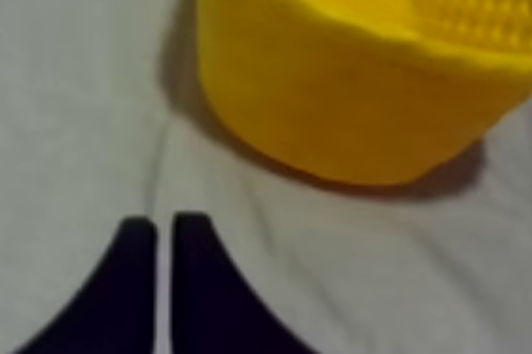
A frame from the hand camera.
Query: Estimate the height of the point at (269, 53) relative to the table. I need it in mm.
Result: Relative to the table, the height of the point at (269, 53) is 72 mm.
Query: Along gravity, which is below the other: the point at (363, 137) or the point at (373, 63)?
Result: Of the point at (363, 137) and the point at (373, 63), the point at (363, 137) is lower.
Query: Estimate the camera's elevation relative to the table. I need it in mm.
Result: The lens's height over the table is 265 mm.
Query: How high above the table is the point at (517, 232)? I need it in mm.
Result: Relative to the table, the height of the point at (517, 232) is 0 mm.
